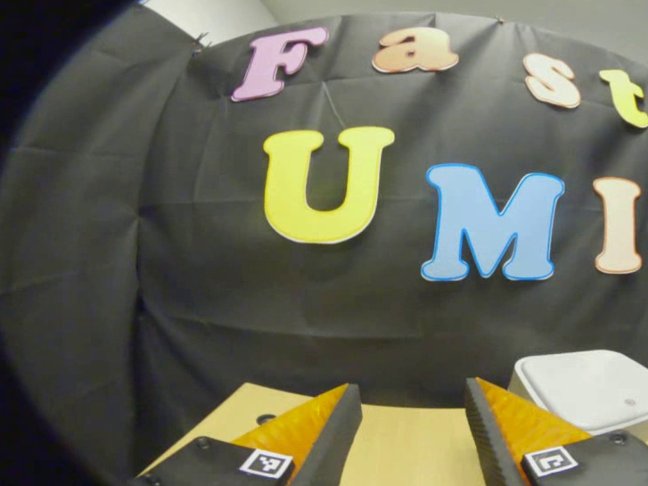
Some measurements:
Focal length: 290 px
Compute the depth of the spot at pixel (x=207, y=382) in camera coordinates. 0.821 m
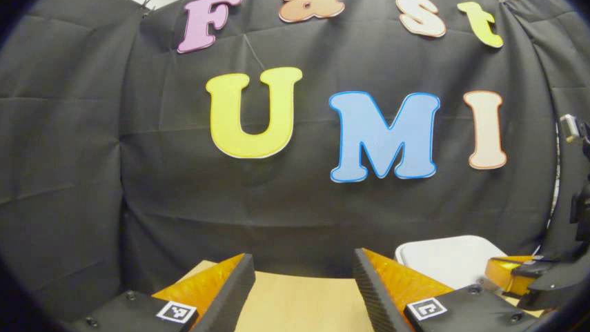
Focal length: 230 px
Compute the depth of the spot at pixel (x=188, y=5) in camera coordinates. 0.558 m
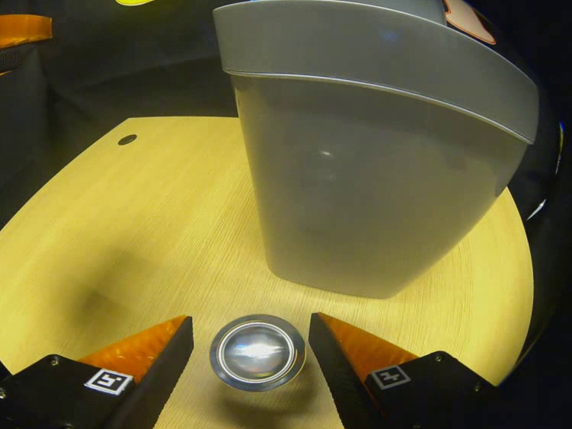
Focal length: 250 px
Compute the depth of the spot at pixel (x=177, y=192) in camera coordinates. 0.369 m
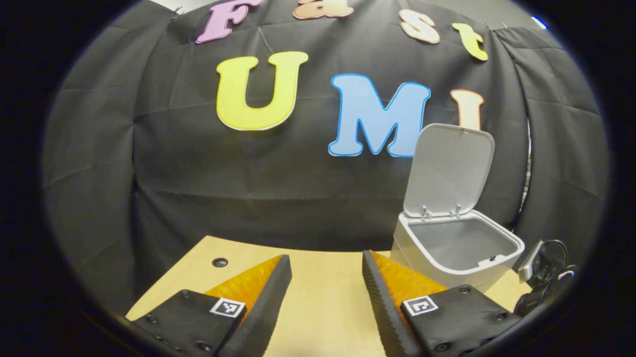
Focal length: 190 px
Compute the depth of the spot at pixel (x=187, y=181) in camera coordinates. 0.657 m
